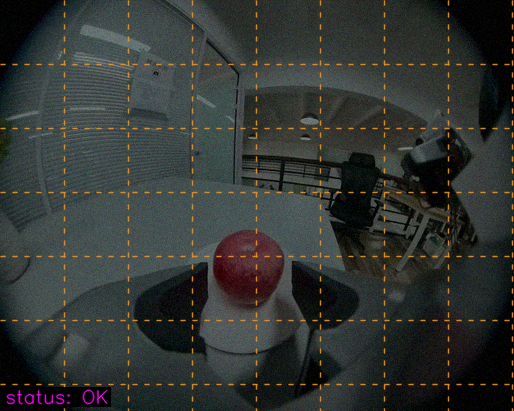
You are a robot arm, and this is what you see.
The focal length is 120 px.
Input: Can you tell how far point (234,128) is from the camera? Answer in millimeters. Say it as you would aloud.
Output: one thousand seven hundred seventy millimetres
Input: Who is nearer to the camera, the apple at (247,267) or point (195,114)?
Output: the apple at (247,267)
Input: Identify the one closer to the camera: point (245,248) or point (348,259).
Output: point (245,248)
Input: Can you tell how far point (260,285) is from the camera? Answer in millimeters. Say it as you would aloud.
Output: seventy-eight millimetres
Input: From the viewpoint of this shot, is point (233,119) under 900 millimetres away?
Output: no
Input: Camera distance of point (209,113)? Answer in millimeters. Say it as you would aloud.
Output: one thousand two hundred ninety-three millimetres
